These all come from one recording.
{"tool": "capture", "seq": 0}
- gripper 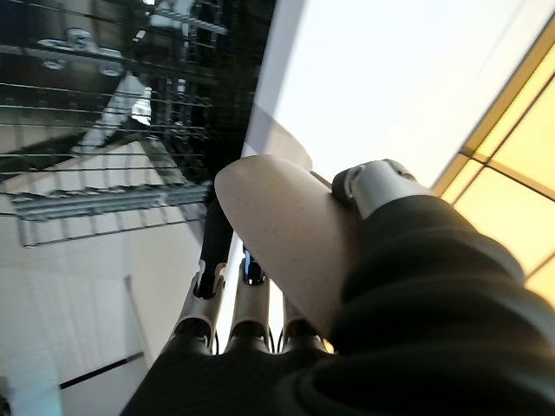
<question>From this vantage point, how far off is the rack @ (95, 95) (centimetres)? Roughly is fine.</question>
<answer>41</answer>
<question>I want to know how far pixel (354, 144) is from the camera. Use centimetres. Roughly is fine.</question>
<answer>37</answer>
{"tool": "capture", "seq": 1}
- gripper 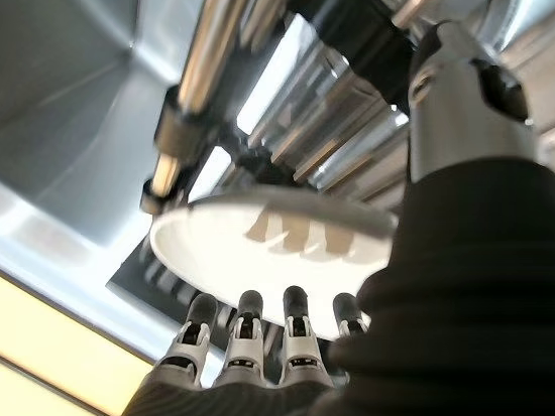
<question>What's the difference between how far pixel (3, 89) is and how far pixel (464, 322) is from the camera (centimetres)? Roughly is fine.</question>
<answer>15</answer>
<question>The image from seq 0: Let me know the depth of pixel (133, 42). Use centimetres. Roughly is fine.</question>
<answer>38</answer>
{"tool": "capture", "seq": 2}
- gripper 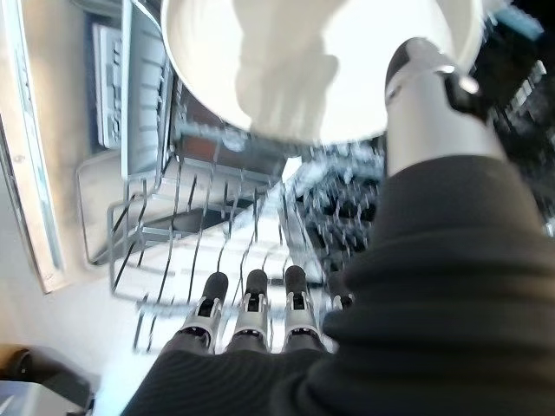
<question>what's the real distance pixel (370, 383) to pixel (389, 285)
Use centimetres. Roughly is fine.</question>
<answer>2</answer>
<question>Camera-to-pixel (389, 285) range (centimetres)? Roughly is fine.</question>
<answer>5</answer>
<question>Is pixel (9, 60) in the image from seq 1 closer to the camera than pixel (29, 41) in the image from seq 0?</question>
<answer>Yep</answer>
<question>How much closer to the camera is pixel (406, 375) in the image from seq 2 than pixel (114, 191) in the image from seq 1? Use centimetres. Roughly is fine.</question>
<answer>17</answer>
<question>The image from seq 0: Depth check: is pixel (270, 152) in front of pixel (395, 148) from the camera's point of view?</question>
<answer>Yep</answer>
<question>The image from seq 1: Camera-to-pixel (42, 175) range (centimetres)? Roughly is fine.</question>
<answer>20</answer>
